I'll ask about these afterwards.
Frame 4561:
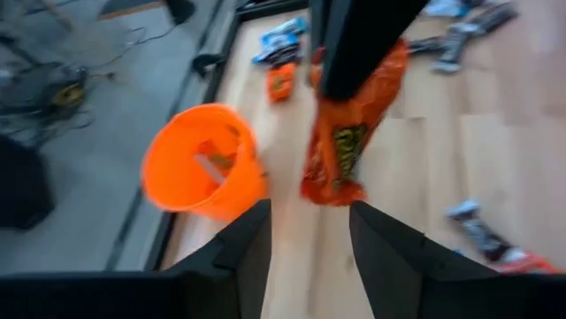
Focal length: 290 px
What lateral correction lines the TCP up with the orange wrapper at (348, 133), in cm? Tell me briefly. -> 1.3 centimetres right.
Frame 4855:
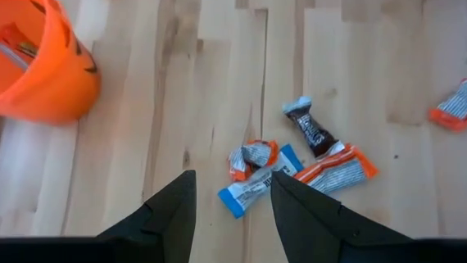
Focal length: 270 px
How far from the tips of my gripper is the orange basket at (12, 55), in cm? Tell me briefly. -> The orange basket at (12, 55) is 32.4 centimetres away.
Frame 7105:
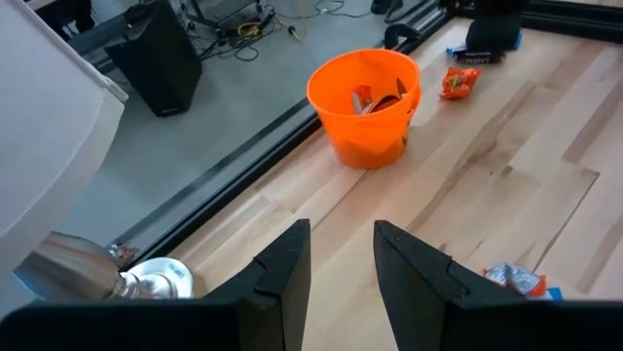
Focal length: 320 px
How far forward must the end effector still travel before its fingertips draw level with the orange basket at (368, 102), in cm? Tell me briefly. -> About 38.1 centimetres along the axis.
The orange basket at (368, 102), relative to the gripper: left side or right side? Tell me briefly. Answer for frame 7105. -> Easy: right.
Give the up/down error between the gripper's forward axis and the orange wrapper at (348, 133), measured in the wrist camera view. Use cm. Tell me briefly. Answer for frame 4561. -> I'd say 2.9 centimetres up.
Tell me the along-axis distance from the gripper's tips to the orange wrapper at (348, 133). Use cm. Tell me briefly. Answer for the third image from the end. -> Something like 0.6 centimetres.
